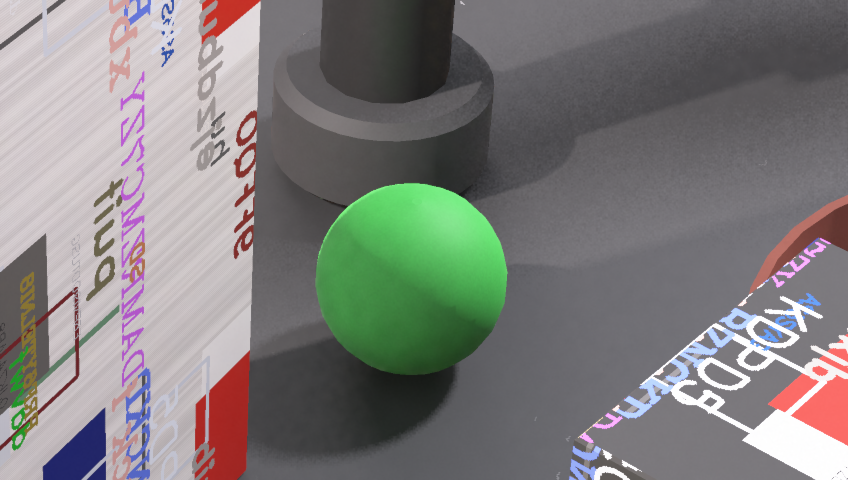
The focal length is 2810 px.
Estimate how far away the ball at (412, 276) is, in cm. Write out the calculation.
Real size ≈ 5.6 cm
Edge pixels: (343, 346), (478, 211)
Apparent size = √((478 − 343)² + (346 − 211)²) = 191 px
Depth = focal length × real size ÷ apparent size = 2810 × 5.6 ÷ 191 = 82.4 cm
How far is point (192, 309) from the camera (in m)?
0.734
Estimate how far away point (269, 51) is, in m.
0.977
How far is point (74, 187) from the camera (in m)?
0.654
